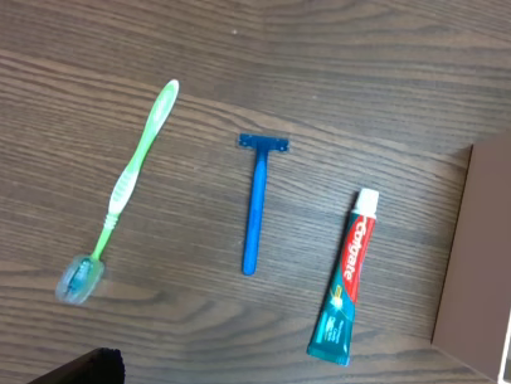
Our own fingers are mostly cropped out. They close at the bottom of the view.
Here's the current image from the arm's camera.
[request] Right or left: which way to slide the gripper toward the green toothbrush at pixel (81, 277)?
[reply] left
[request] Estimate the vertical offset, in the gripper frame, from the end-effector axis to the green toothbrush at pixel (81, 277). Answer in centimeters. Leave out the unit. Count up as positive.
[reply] -9.1
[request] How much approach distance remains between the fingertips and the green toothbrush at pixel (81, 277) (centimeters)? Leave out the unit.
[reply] 18.0
